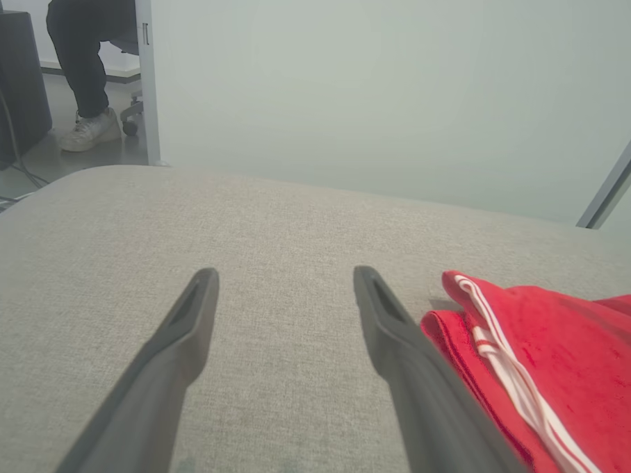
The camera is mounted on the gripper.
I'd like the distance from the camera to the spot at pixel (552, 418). 17.8 cm
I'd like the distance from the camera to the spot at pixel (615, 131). 67.2 cm
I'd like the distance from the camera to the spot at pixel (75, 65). 115.9 cm
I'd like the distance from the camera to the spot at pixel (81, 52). 113.5 cm
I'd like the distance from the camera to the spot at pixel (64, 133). 134.6 cm
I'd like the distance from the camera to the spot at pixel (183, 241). 28.8 cm
